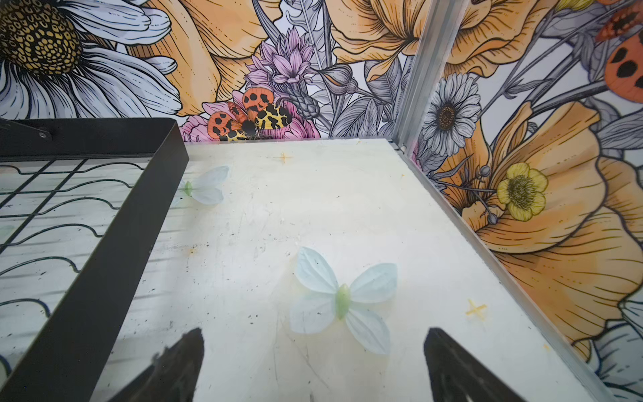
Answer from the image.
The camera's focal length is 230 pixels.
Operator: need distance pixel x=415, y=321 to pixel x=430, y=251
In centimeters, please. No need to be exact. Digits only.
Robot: 8
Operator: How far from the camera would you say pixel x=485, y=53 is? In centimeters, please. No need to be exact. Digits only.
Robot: 30
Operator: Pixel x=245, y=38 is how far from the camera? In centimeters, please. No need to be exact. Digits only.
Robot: 33
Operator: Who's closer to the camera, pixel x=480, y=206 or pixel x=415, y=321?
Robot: pixel x=415, y=321
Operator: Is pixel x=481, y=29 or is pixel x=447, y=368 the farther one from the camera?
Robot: pixel x=481, y=29
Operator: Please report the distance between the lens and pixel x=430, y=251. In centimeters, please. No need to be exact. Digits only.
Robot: 25
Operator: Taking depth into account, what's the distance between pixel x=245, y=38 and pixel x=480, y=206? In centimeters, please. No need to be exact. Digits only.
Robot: 42
